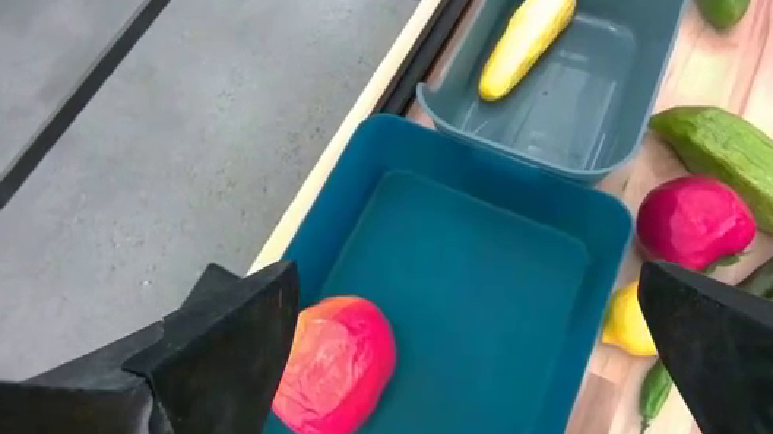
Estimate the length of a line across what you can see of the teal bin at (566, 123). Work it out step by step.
True size ~ 14.8 cm
Opposite edges: (477, 9), (661, 77)
Size in the image = sqrt((661 - 477)**2 + (77 - 9)**2) = 196 px
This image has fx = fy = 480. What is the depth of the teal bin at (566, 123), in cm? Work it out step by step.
Depth = focal length * true size / size in the image = 480 * 14.8 / 196 = 36.2 cm
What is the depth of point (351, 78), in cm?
143.3
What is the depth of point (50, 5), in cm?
165.5
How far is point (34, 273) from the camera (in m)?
1.26
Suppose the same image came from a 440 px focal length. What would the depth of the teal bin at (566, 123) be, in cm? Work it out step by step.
Depth = focal length * true size / size in the image = 440 * 14.8 / 196 = 33.2 cm
